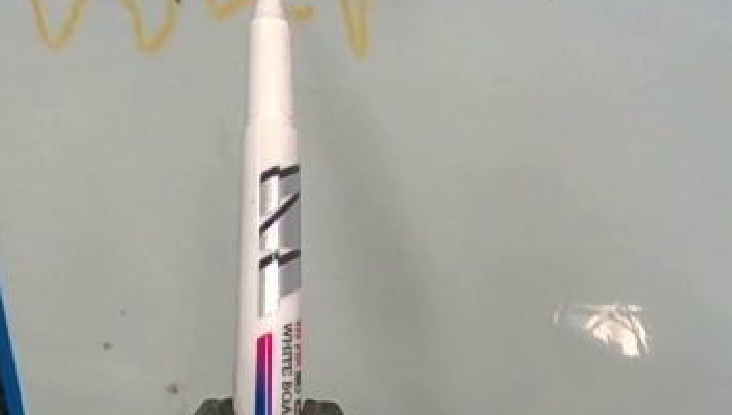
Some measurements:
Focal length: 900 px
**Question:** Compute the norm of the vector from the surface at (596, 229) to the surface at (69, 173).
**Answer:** Close to 138mm.

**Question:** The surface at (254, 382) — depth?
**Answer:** Depth: 126mm.

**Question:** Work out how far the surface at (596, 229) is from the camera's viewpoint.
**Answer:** 210mm.

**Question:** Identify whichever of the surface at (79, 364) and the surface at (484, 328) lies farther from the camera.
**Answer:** The surface at (79, 364) is further away.

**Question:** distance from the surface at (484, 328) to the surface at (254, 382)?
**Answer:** That's roughly 111mm.

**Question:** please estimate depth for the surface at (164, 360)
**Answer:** The surface at (164, 360) sits about 261mm away.

